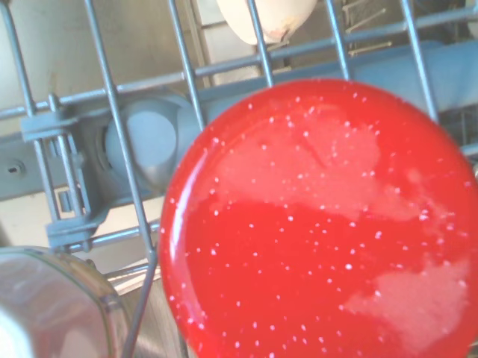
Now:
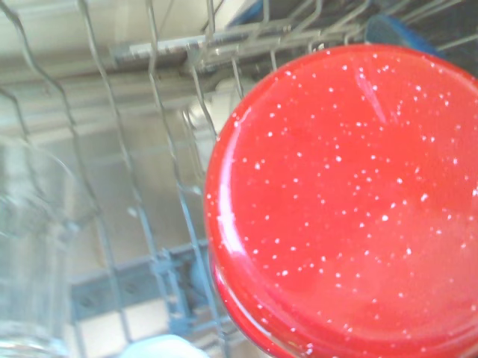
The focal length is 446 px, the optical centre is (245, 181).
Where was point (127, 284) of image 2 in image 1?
[11, 160]
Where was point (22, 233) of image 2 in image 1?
out of view
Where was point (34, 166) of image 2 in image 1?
out of view
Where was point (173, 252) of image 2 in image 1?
[70, 103]
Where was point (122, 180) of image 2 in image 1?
[88, 29]
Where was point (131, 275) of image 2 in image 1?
[17, 145]
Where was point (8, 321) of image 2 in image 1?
out of view
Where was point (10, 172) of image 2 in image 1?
out of view
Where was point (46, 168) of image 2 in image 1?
out of view
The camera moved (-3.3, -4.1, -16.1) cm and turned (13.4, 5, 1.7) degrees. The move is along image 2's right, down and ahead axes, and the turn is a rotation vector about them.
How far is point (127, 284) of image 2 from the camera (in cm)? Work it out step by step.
Same point in image 1: (11, 160)
Lens distortion: small
With the camera's turn undone = (11, 160) rotated by (-13.4, -5, -1.7) degrees = (-45, 275)
Disparity in x = -45 − 127 = -172 px
Pixels from centre = -45 − 245 = -290 px
Depth = (focal length × move right − pixels from centre × move ahead) ÷ disparity = (446 × (-3.3) − (-290) × (-16.1)) ÷ (-172) = (-1471.8 − 4669) ÷ (-172) = -6140.8 ÷ (-172) = 35.7 cm
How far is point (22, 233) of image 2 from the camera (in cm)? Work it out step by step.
Same point in image 1: out of view, so can't triangulate
Depth by eye ≈ 23.4 cm
